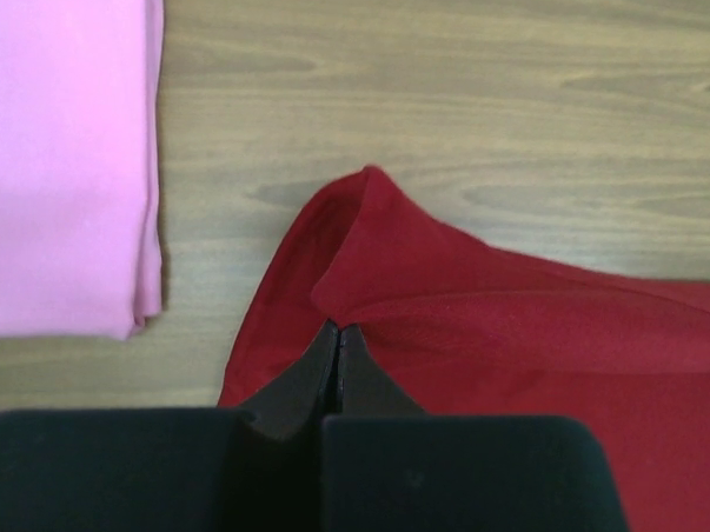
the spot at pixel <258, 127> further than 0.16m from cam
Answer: Yes.
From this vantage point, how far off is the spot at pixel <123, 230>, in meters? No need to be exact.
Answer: Maybe 0.22m.
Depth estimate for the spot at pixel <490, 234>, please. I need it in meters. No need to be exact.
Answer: The depth is 0.27m.
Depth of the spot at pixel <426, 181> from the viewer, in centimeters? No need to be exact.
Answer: Approximately 26cm.
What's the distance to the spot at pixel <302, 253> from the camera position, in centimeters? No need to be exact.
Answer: Approximately 24cm.
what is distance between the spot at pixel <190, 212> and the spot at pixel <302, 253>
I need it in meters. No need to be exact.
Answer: My estimate is 0.07m.
